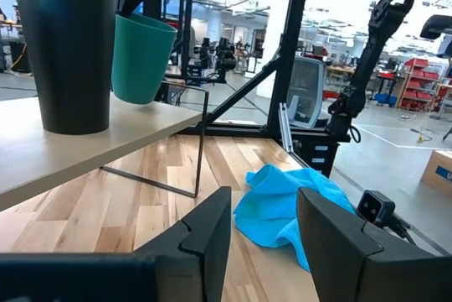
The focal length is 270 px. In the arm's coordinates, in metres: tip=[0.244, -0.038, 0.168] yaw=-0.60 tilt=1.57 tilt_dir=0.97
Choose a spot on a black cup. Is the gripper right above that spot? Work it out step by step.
Black cup: at (68, 25)
Where the gripper would land: below the picture
Offset right in the picture: about -0.160 m
Offset up in the picture: about 0.139 m
Picture right, in the arm's axes = (cos(yaw), sin(yaw)) = (cos(-0.60), sin(-0.60)) = (0.825, -0.565)
Picture up, in the arm's axes = (-sin(yaw), cos(yaw)) = (0.565, 0.825)
Move = offset right * picture right + offset up * picture up = -0.160 * (0.825, -0.565) + 0.139 * (0.565, 0.825) = (-0.053, 0.205) m
Target = tip + move = (0.244, -0.038) + (-0.053, 0.205) = (0.191, 0.167) m
Distance to move = sqrt((-0.053)^2 + 0.205^2) = 0.212 m
Lined up (within 0.02 m)? 0.212 >= 0.02, so no
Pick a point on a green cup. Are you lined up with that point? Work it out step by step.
Green cup: at (146, 36)
Where the gripper would land: below the picture
Offset right in the picture: about -0.133 m
Offset up in the picture: about 0.240 m
Picture right, in the arm's axes = (cos(yaw), sin(yaw)) = (cos(-0.60), sin(-0.60)) = (0.825, -0.565)
Picture up, in the arm's axes = (-sin(yaw), cos(yaw)) = (0.565, 0.825)
Move = offset right * picture right + offset up * picture up = -0.133 * (0.825, -0.565) + 0.240 * (0.565, 0.825) = (0.026, 0.273) m
Target = tip + move = (0.244, -0.038) + (0.026, 0.273) = (0.270, 0.235) m
Distance to move = sqrt(0.026^2 + 0.273^2) = 0.274 m
Lined up (within 0.02 m)? 0.274 >= 0.02, so no
